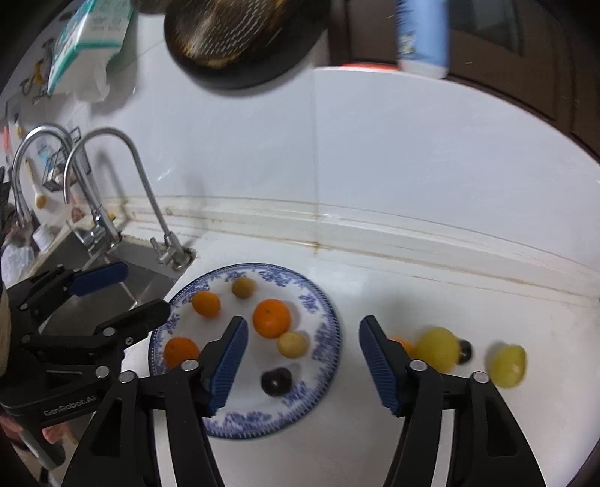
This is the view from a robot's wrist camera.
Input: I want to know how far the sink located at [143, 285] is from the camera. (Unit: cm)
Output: 33.0 cm
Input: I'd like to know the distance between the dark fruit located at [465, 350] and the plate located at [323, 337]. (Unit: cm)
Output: 15.4 cm
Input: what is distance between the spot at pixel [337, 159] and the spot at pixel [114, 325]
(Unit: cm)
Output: 27.3 cm
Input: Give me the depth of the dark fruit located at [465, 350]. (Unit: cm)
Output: 18.1 cm
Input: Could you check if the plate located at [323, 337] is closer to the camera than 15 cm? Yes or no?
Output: No
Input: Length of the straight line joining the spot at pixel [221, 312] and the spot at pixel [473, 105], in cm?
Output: 37.9 cm
